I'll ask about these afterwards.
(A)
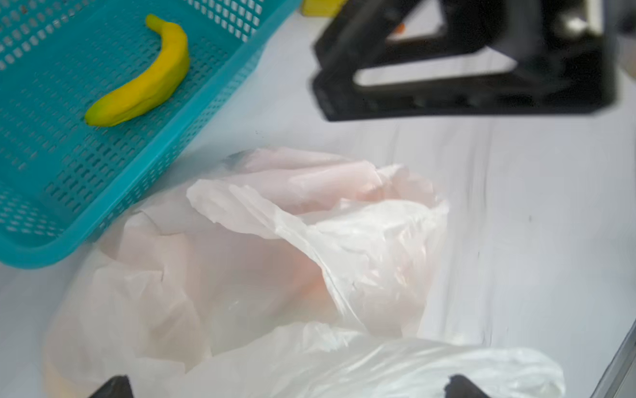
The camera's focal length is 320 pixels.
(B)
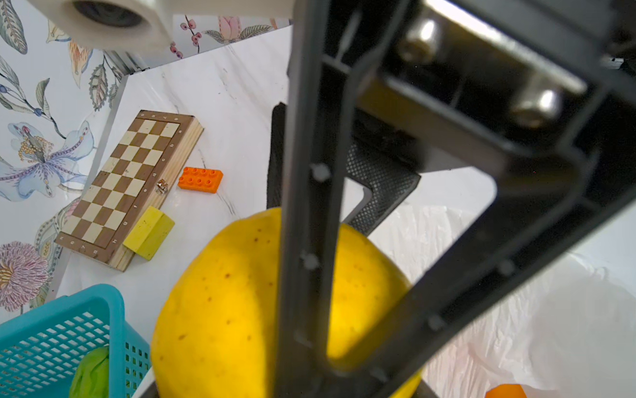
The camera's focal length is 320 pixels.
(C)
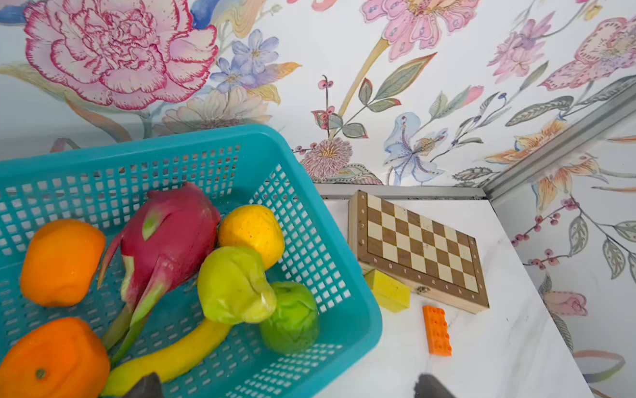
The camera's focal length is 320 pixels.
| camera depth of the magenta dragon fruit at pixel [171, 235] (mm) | 295 |
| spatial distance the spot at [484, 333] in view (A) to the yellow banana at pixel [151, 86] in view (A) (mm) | 442 |
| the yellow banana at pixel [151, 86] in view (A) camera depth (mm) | 337 |
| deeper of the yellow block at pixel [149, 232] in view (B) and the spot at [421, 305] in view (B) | yellow block at pixel [149, 232] in view (B) |
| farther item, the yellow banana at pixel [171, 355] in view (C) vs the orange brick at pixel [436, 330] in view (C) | orange brick |
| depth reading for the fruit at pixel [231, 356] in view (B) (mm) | 65 |
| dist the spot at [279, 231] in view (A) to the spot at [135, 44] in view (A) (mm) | 354 |
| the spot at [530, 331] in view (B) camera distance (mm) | 236 |
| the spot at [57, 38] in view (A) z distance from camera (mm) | 354 |
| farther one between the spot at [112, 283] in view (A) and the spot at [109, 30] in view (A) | spot at [109, 30] in view (A) |
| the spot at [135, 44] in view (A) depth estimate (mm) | 385 |
